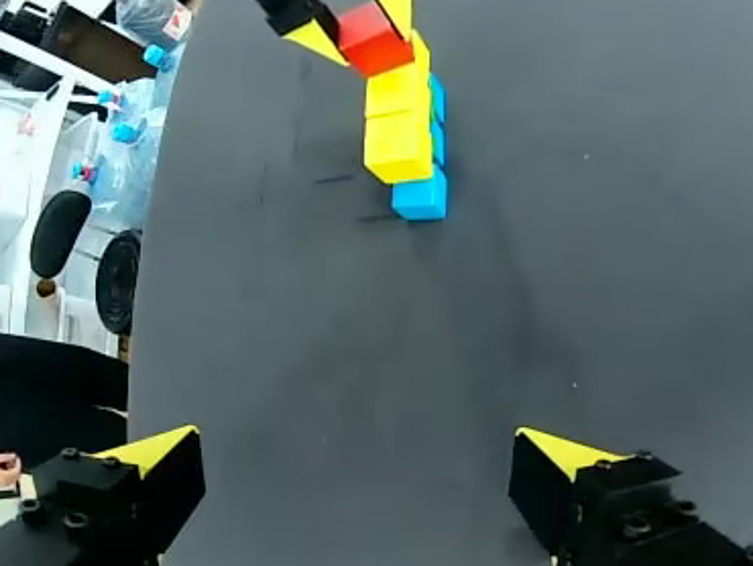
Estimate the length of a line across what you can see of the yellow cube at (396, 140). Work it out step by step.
Actual span ≈ 4.1 cm
Endpoints: (394, 112), (400, 183)
Span in the image = √((400 − 394)² + (183 − 112)²) = 71 px
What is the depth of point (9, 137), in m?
1.278
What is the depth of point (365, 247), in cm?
32.4
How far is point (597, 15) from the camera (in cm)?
25.7
